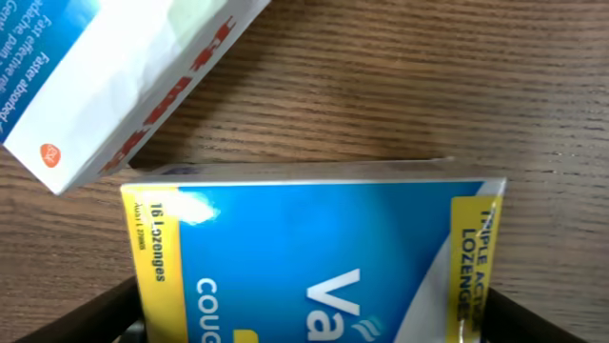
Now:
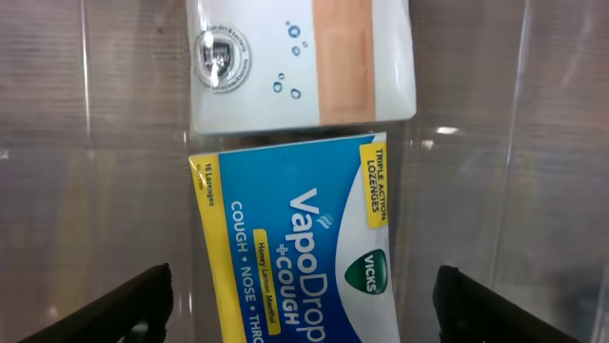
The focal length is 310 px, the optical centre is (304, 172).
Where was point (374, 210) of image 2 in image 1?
moved
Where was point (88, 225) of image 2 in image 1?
out of view
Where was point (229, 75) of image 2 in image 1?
out of view
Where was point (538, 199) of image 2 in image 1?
out of view
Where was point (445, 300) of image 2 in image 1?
on the gripper
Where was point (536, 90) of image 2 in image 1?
out of view
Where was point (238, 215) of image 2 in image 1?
moved
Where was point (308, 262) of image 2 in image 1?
out of view
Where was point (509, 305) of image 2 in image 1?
on the gripper
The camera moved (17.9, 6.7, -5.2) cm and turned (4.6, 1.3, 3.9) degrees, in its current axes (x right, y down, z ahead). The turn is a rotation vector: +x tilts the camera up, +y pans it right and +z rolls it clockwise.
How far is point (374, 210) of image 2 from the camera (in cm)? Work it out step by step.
Same point in image 1: it moved, so can't triangulate
Estimated depth ≈ 12.0 cm
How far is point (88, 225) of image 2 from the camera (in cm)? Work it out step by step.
Same point in image 1: out of view, so can't triangulate
Estimated depth ≈ 15.7 cm
